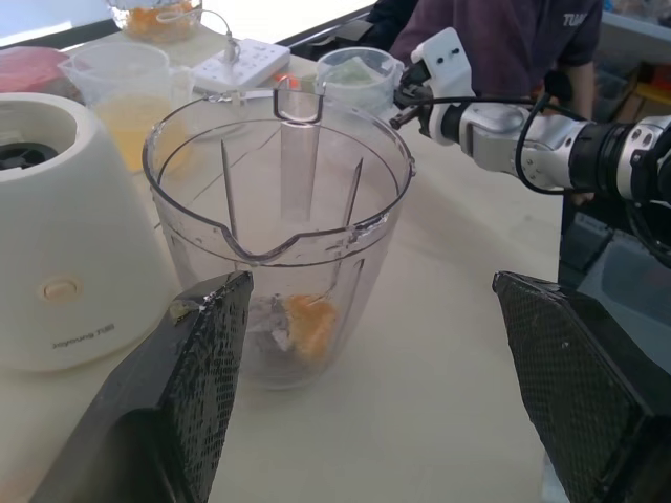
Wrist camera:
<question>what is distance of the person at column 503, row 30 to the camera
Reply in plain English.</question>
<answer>Seen from the camera, the person at column 503, row 30 lies at a depth of 78.6 cm.</answer>
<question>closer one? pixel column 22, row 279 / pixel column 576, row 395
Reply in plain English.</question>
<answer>Of pixel column 22, row 279 and pixel column 576, row 395, nearest the camera position is pixel column 576, row 395.</answer>
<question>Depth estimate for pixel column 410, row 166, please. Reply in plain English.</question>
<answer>The distance from the camera to pixel column 410, row 166 is 19.8 cm.</answer>
